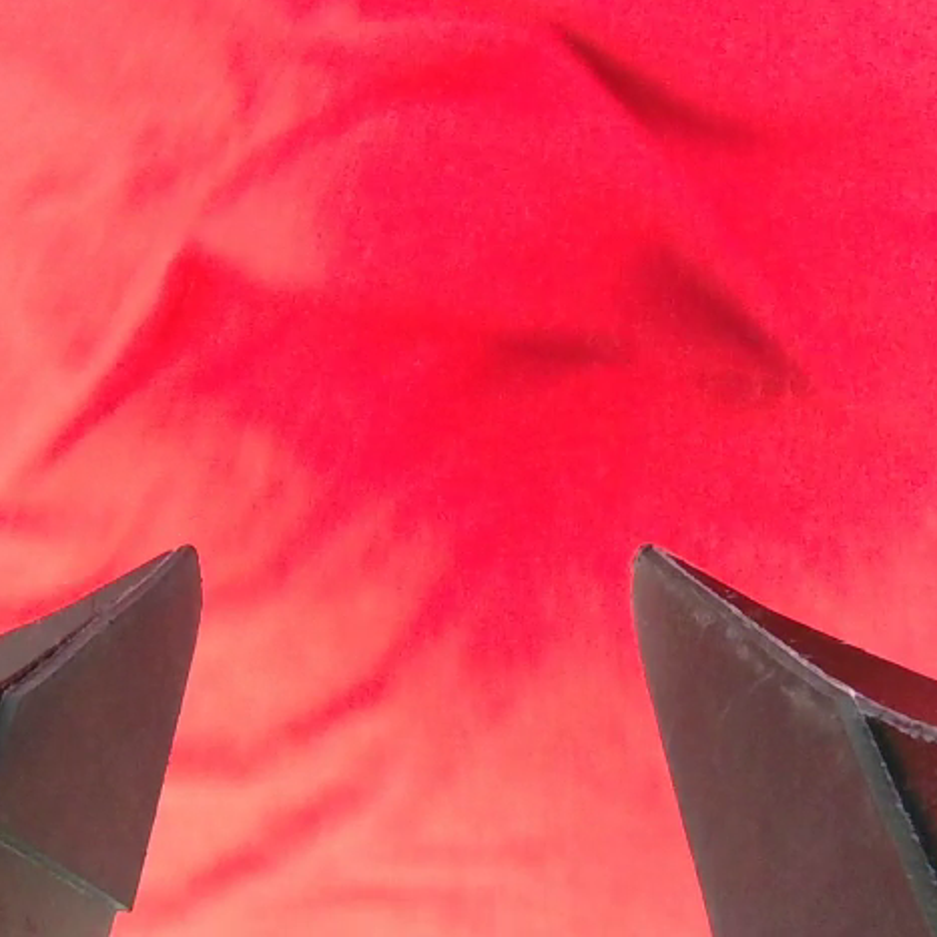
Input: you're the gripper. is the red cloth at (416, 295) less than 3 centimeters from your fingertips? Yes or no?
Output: No.
